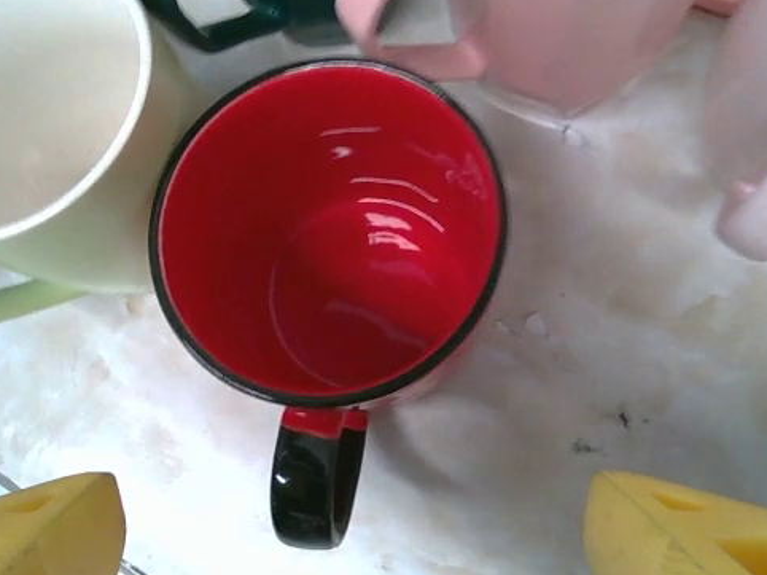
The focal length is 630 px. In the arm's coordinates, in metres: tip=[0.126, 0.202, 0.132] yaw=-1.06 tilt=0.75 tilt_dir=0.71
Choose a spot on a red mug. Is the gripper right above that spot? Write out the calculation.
Red mug: at (328, 220)
Going straight down, the gripper lands at: (418, 472)
Gap right in the image ≈ -0.029 m
Gap up in the image ≈ 0.088 m
Image right, in the arm's axes = (cos(yaw), sin(yaw)) = (cos(-1.06), sin(-1.06)) = (0.489, -0.872)
Image up, in the arm's axes = (-sin(yaw), cos(yaw)) = (0.872, 0.489)
Move = gap right × image right + gap up × image up = -0.029 × (0.489, -0.872) + 0.088 × (0.872, 0.489) = (0.063, 0.068) m
Target = tip + move = (0.126, 0.202) + (0.063, 0.068) = (0.189, 0.270) m
Length of the move = √(0.063² + 0.068²) = 0.093 m
Lined up (within 0.02 m)? 0.093 ≥ 0.02, so no
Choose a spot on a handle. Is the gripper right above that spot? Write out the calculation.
Handle: at (322, 442)
Going straight down, the gripper lands at: (418, 472)
Gap right in the image ≈ -0.016 m
Gap up in the image ≈ 0.010 m
Image right, in the arm's axes = (cos(yaw), sin(yaw)) = (cos(-1.06), sin(-1.06)) = (0.489, -0.872)
Image up, in the arm's axes = (-sin(yaw), cos(yaw)) = (0.872, 0.489)
Move = gap right × image right + gap up × image up = -0.016 × (0.489, -0.872) + 0.010 × (0.872, 0.489) = (0.001, 0.019) m
Target = tip + move = (0.126, 0.202) + (0.001, 0.019) = (0.127, 0.221) m
Length of the move = √(0.001² + 0.019²) = 0.019 m
Lined up (within 0.02 m)? 0.019 < 0.02, so yes
